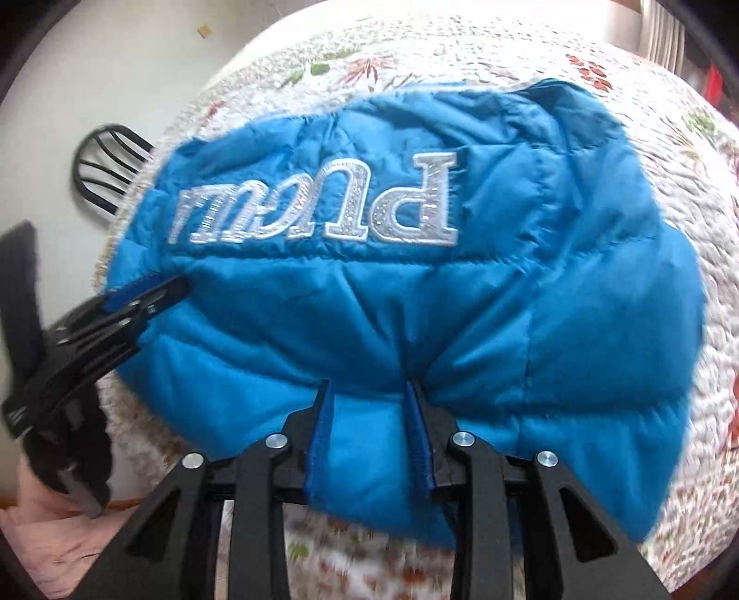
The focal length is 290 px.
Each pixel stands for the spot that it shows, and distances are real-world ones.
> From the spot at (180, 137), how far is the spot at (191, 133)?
about 2.4 in
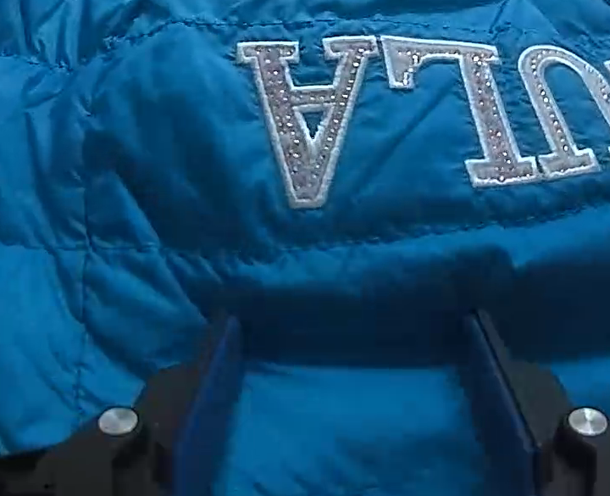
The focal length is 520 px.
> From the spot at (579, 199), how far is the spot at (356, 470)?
about 3.4 in
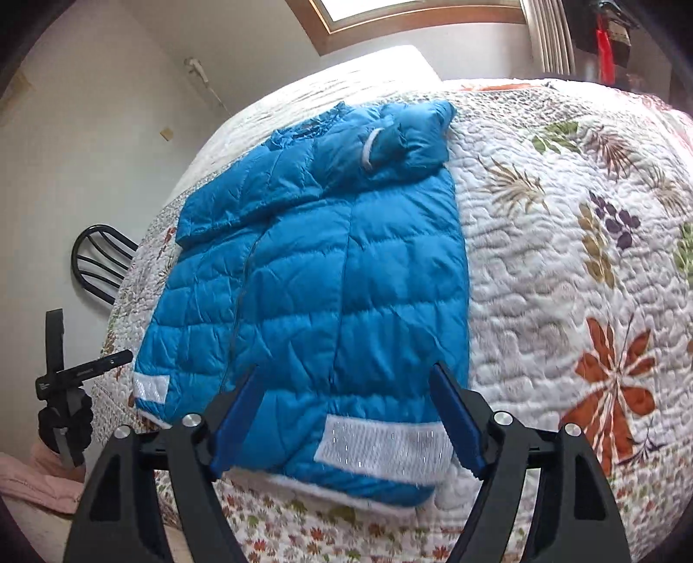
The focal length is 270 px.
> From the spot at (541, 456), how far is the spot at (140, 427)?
about 19.3 in
